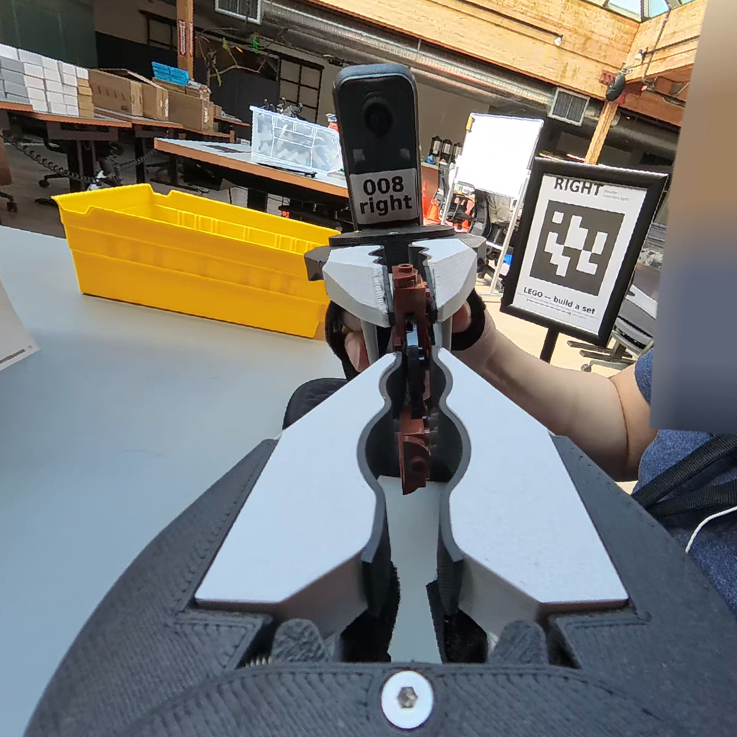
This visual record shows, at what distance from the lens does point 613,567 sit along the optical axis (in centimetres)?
6.2

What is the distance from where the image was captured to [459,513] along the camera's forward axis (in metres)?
0.075

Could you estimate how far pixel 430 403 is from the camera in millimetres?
139

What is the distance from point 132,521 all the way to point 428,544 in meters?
0.182

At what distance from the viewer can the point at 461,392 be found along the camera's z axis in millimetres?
108

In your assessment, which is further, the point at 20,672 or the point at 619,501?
the point at 20,672

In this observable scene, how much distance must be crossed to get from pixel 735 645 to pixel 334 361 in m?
0.485

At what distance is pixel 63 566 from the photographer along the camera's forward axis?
24.3 centimetres

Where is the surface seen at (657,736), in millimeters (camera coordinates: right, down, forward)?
(31, 39, 41)

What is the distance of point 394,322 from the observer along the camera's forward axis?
0.471 ft

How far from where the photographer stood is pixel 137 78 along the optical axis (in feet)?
14.324

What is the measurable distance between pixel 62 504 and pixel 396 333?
24.7 cm

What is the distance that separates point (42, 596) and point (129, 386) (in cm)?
20.4

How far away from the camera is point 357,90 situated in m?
0.239

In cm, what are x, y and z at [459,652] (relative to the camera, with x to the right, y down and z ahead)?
(4.9, 14.8, 21.6)

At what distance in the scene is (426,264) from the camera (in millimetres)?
164

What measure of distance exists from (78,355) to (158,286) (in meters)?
0.140

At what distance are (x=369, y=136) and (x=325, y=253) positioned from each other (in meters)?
0.080

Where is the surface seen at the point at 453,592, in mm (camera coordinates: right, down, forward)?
(15, 39, 72)
